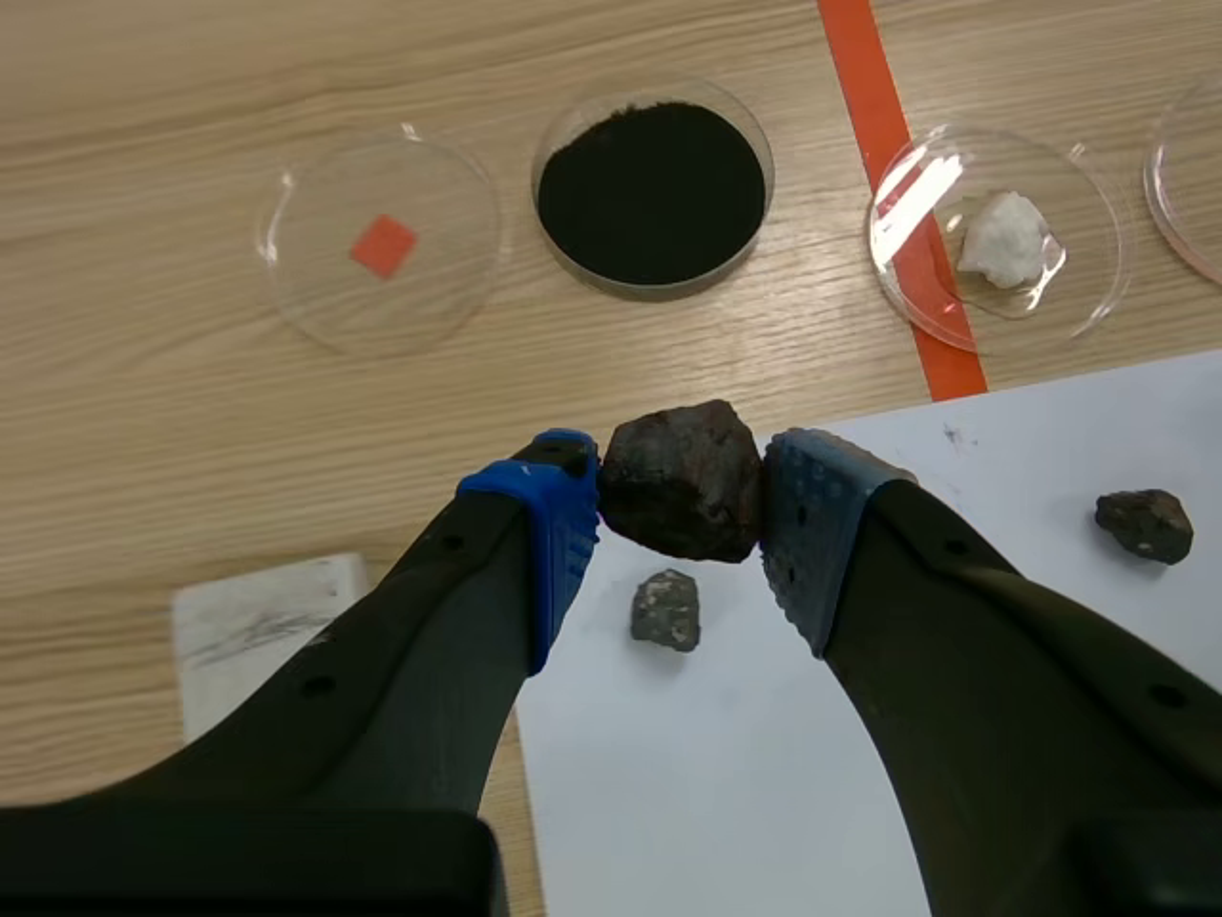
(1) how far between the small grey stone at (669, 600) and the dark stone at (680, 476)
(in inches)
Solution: around 4.0 inches
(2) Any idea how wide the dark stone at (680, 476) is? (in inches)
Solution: around 1.2 inches
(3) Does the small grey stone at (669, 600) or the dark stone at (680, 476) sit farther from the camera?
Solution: the small grey stone
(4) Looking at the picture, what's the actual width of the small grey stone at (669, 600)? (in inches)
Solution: around 0.8 inches
